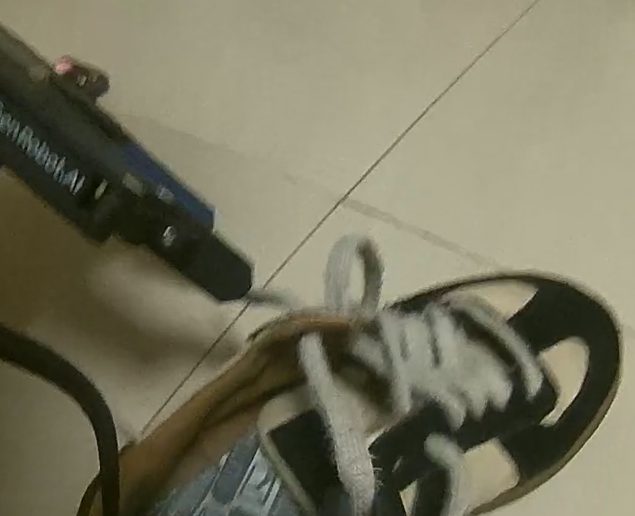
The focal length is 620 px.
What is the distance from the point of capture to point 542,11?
0.544 m

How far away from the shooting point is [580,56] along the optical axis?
1.595 ft

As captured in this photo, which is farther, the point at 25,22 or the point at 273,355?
the point at 25,22

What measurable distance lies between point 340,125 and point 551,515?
286 millimetres

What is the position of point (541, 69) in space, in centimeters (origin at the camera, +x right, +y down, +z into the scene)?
(18.0, -16.1, 47.1)

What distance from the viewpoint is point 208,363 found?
30.2cm

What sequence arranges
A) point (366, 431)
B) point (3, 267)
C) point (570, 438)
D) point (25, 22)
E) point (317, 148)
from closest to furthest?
point (366, 431)
point (570, 438)
point (3, 267)
point (317, 148)
point (25, 22)

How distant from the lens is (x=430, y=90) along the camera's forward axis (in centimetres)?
44.8

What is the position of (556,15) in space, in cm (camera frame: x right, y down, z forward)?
(22.6, -24.5, 54.0)

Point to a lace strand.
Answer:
(355,452)

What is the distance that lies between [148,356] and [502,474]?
186 mm

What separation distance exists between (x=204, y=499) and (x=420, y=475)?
0.075m

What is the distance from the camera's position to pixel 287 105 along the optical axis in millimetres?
441

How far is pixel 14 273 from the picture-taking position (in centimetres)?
35.2

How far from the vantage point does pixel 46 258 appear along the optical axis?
358 millimetres

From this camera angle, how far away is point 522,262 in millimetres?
334

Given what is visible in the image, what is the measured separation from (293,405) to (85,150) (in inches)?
4.12

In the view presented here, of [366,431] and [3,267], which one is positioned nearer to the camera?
[366,431]
